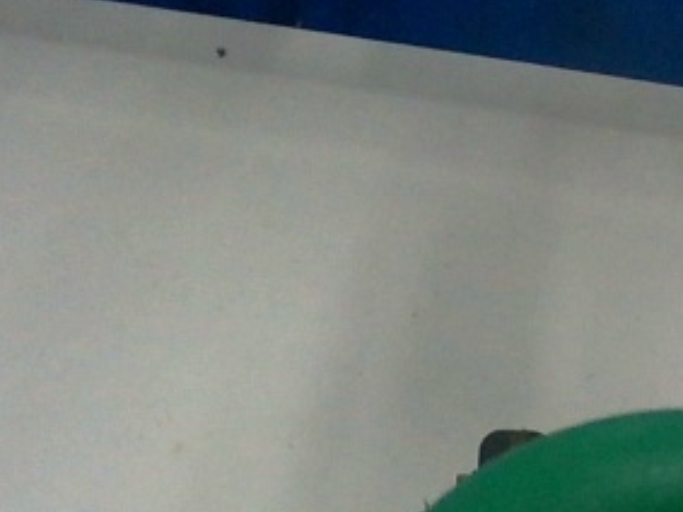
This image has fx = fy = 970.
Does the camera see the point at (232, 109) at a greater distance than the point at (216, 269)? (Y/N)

Y.

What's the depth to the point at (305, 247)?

36.7 centimetres.

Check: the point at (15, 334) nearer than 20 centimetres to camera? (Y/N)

N.

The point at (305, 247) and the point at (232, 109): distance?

8.7 centimetres.

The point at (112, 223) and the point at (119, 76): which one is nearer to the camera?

The point at (112, 223).

